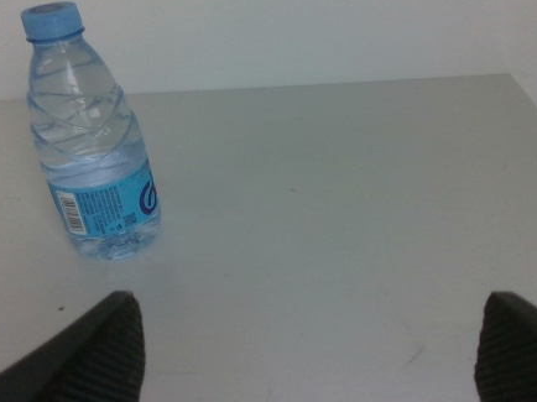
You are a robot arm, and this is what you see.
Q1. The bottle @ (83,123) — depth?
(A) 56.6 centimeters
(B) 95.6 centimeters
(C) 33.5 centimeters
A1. C

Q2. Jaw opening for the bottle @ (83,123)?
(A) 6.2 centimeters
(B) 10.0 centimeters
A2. A

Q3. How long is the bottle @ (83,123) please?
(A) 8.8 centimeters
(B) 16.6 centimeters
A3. B

